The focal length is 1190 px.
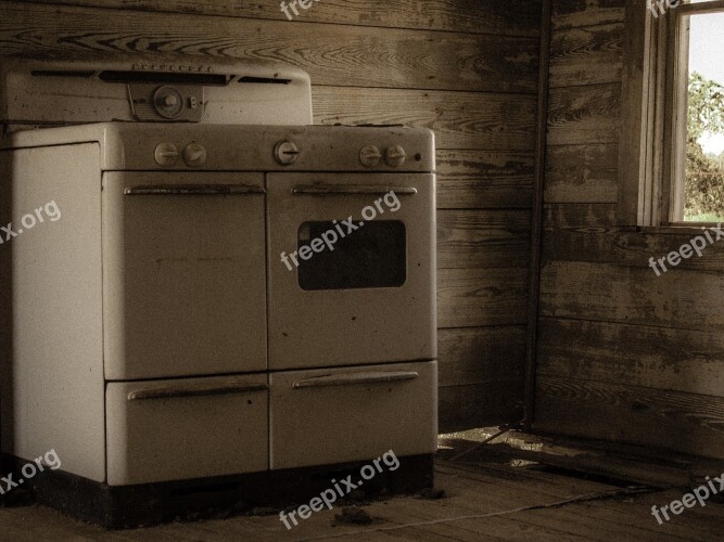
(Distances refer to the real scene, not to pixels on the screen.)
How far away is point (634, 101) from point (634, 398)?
901 mm

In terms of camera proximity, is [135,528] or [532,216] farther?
[532,216]

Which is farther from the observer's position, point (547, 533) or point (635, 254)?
point (635, 254)

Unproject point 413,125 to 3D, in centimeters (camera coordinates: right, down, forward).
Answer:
(16, -45, 367)

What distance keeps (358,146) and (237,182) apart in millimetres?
326

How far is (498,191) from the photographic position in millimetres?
3847

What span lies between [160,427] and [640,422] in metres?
1.62

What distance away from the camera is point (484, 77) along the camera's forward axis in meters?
3.80

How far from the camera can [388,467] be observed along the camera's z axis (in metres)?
2.97

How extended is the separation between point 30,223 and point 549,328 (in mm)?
1748

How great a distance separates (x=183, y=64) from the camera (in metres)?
3.10

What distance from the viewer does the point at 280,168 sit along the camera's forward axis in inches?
108

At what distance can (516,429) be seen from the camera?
3.91m

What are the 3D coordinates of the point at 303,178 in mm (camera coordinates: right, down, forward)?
(-137, -217, 2780)

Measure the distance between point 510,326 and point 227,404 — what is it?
144cm

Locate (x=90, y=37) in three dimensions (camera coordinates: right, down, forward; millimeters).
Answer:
(-722, -622, 3167)

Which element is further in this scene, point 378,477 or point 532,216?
point 532,216

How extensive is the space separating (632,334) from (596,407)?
27 centimetres

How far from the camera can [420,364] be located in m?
2.96

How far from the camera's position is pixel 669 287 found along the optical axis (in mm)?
3517

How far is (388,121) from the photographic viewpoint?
3.64 meters
